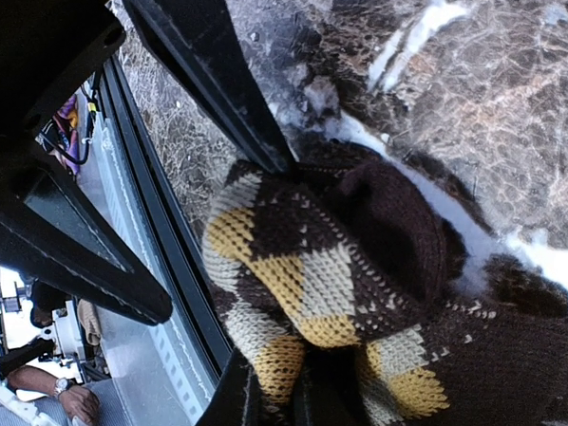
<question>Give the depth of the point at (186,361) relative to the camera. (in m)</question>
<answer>Approx. 0.182 m</answer>
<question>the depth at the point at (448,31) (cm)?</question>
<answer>Approx. 6.1 cm</answer>
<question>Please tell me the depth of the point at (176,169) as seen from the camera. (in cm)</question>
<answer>Approx. 17.4 cm</answer>
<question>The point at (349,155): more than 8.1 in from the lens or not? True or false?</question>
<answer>False</answer>
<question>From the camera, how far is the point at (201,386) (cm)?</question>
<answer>Approx. 17.0 cm</answer>
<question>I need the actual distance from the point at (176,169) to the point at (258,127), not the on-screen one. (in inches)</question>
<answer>Approx. 4.7 in</answer>
